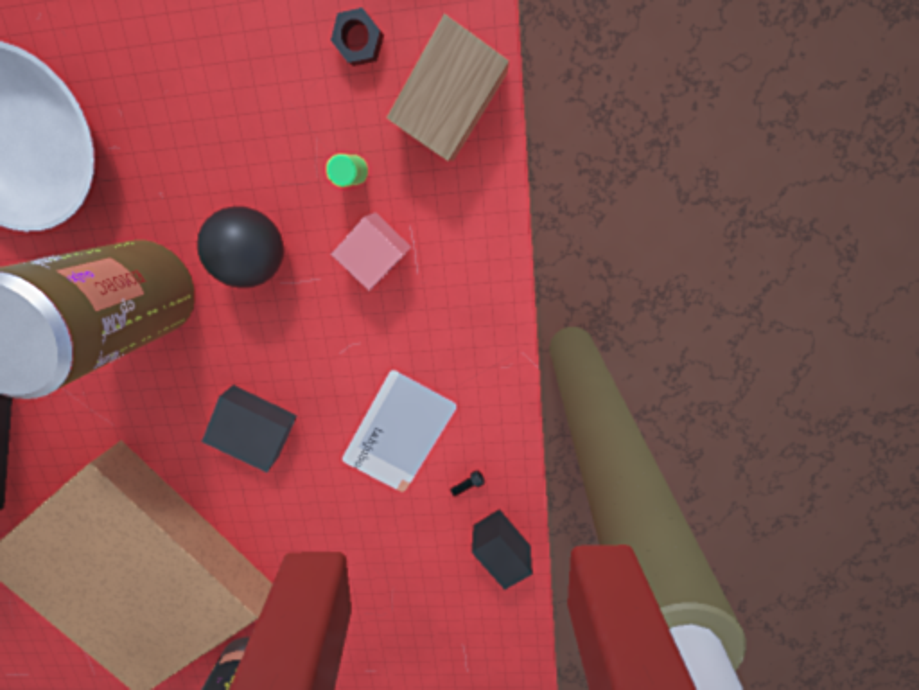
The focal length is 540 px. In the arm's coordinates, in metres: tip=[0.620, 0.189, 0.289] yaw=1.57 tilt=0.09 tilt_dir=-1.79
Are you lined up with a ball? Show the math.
Ball: pixel (239, 247)
Going straight down, the gripper lands at: (490, 278)
Gap right in the image: about -0.145 m
Gap up in the image: about 0.029 m
Image right, in the arm's axes = (cos(yaw), sin(yaw)) = (cos(1.57), sin(1.57)) = (0.001, 1.000)
Image up, in the arm's axes = (-sin(yaw), cos(yaw)) = (-1.000, 0.001)
Move = gap right * image right + gap up * image up = -0.145 * (0.001, 1.000) + 0.029 * (-1.000, 0.001) = (-0.029, -0.145) m
New position = tip + move = (0.620, 0.189) + (-0.029, -0.145) = (0.591, 0.044) m
Distance to move = sqrt((-0.029)^2 + (-0.145)^2) = 0.148 m
Lined up (within 0.02 m)? 0.148 >= 0.02, so no
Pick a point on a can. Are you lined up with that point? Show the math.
Can: pixel (87, 311)
Going straight down, the gripper lands at: (490, 278)
Gap right in the image: about -0.205 m
Gap up in the image: about 0.004 m
Image right, in the arm's axes = (cos(yaw), sin(yaw)) = (cos(1.57), sin(1.57)) = (0.001, 1.000)
Image up, in the arm's axes = (-sin(yaw), cos(yaw)) = (-1.000, 0.001)
Move = gap right * image right + gap up * image up = -0.205 * (0.001, 1.000) + 0.004 * (-1.000, 0.001) = (-0.004, -0.205) m
New position = tip + move = (0.620, 0.189) + (-0.004, -0.205) = (0.616, -0.016) m
Distance to move = sqrt((-0.004)^2 + (-0.205)^2) = 0.205 m
Lined up (within 0.02 m)? 0.205 >= 0.02, so no
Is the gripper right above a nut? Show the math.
Nut: pixel (343, 29)
Going straight down, the gripper lands at: (490, 278)
Gap right in the image: about -0.084 m
Gap up in the image: about 0.147 m
Image right, in the arm's axes = (cos(yaw), sin(yaw)) = (cos(1.57), sin(1.57)) = (0.001, 1.000)
Image up, in the arm's axes = (-sin(yaw), cos(yaw)) = (-1.000, 0.001)
Move = gap right * image right + gap up * image up = -0.084 * (0.001, 1.000) + 0.147 * (-1.000, 0.001) = (-0.147, -0.084) m
New position = tip + move = (0.620, 0.189) + (-0.147, -0.084) = (0.473, 0.105) m
Distance to move = sqrt((-0.147)^2 + (-0.084)^2) = 0.169 m
Lined up (within 0.02 m)? 0.169 >= 0.02, so no
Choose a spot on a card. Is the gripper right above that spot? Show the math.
Card: pixel (399, 430)
Going straight down, the gripper lands at: (490, 278)
Gap right in the image: about -0.068 m
Gap up in the image: about -0.113 m
Image right, in the arm's axes = (cos(yaw), sin(yaw)) = (cos(1.57), sin(1.57)) = (0.001, 1.000)
Image up, in the arm's axes = (-sin(yaw), cos(yaw)) = (-1.000, 0.001)
Move = gap right * image right + gap up * image up = -0.068 * (0.001, 1.000) + (-0.113) * (-1.000, 0.001) = (0.113, -0.068) m
New position = tip + move = (0.620, 0.189) + (0.113, -0.068) = (0.733, 0.121) m
Distance to move = sqrt(0.113^2 + (-0.068)^2) = 0.132 m
Lined up (within 0.02 m)? 0.132 >= 0.02, so no
